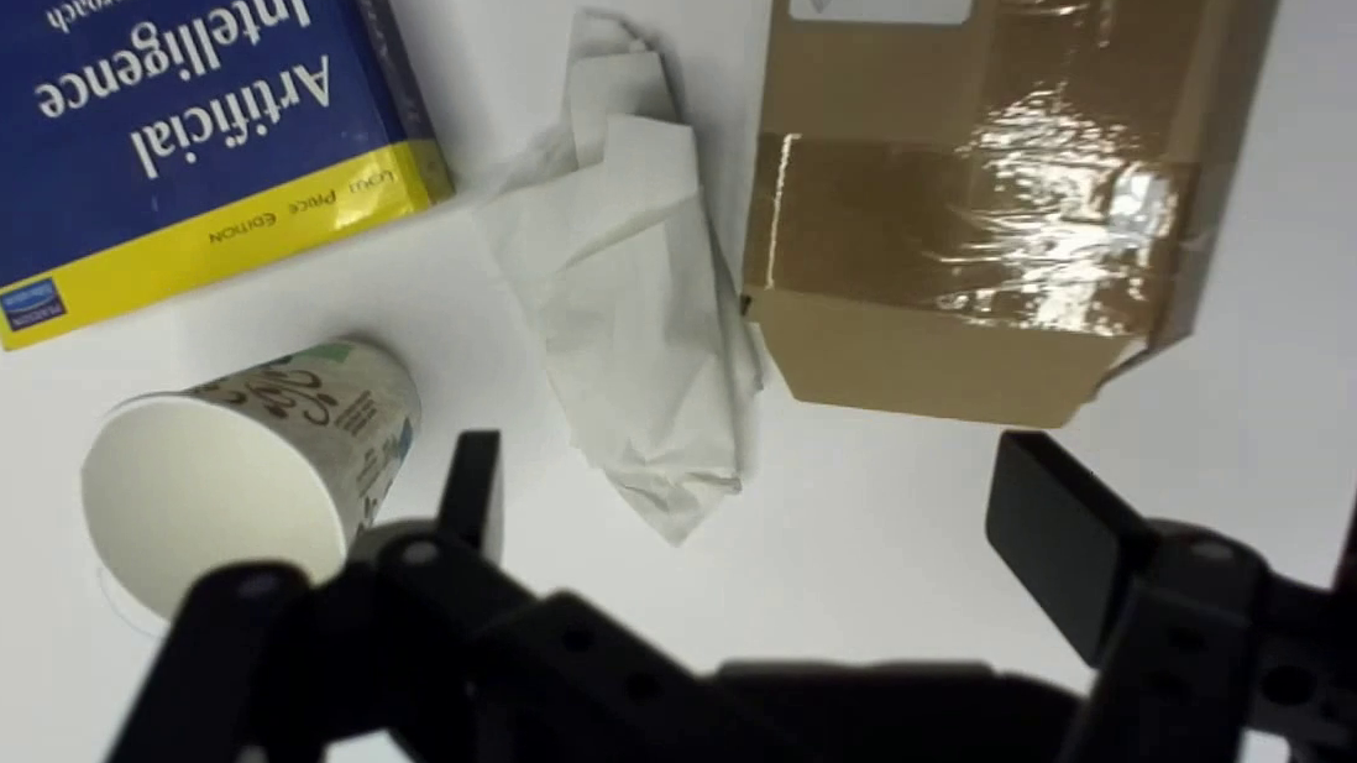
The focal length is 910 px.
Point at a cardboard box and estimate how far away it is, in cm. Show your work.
Position in the image: (963, 210)
Edge pixels: (761, 130), (1231, 178)
Span in pixels = √((1231 - 761)² + (178 - 130)²) = 472 px
Actual span ≈ 14.7 cm
Depth = focal length × actual span / span in pixels = 910 × 14.7 / 472 = 28.3 cm
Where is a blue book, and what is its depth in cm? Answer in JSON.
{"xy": [146, 102], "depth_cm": 31.7}
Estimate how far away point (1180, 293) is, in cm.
28.1
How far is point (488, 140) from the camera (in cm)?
34.9
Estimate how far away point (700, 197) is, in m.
0.34
